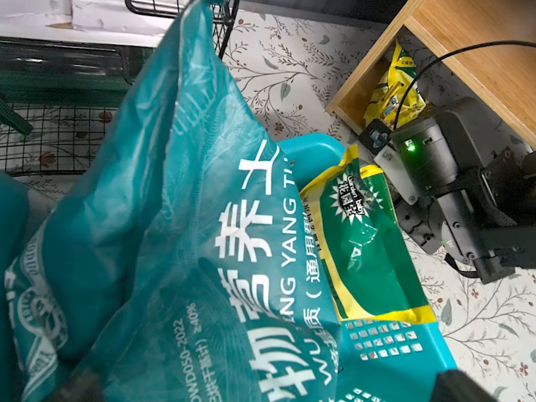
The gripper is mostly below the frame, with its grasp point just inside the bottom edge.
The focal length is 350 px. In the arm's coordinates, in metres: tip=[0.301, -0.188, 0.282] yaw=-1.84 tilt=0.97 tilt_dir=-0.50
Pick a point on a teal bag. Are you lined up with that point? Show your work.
Teal bag: pixel (166, 284)
Spot straight below the gripper: (225, 385)
Error right in the picture ≈ -0.025 m
Error up in the picture ≈ 0.037 m
Picture right, in the arm's axes = (cos(yaw), sin(yaw)) = (cos(-1.84), sin(-1.84)) = (-0.266, -0.964)
Picture up, in the arm's axes = (-sin(yaw), cos(yaw)) = (0.964, -0.266)
Move = error right × picture right + error up × picture up = -0.025 × (-0.266, -0.964) + 0.037 × (0.964, -0.266) = (0.042, 0.014) m
New position = tip + move = (0.301, -0.188) + (0.042, 0.014) = (0.343, -0.174) m
Length of the move = √(0.042² + 0.014²) = 0.044 m
Lined up (within 0.02 m)? 0.044 ≥ 0.02, so no
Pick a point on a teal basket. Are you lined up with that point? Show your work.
Teal basket: pixel (393, 356)
Spot straight below the gripper: (225, 385)
Error right in the picture ≈ 0.204 m
Error up in the picture ≈ 0.020 m
Picture right, in the arm's axes = (cos(yaw), sin(yaw)) = (cos(-1.84), sin(-1.84)) = (-0.266, -0.964)
Picture up, in the arm's axes = (-sin(yaw), cos(yaw)) = (0.964, -0.266)
Move = error right × picture right + error up × picture up = 0.204 × (-0.266, -0.964) + 0.020 × (0.964, -0.266) = (-0.035, -0.202) m
New position = tip + move = (0.301, -0.188) + (-0.035, -0.202) = (0.266, -0.390) m
Length of the move = √((-0.035)² + (-0.202)²) = 0.205 m
Lined up (within 0.02 m)? 0.205 ≥ 0.02, so no
